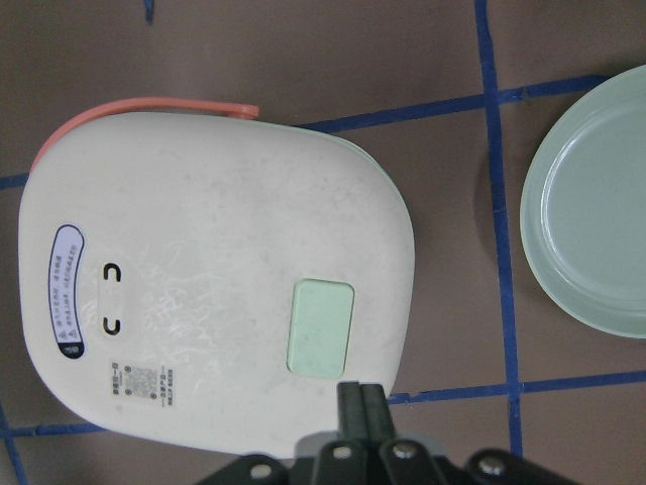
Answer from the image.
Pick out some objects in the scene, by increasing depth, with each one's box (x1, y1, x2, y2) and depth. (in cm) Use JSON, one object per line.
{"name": "white plastic lunch box", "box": [19, 98, 414, 457], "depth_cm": 20.1}
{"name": "light green plate", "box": [521, 66, 646, 338], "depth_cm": 34.5}

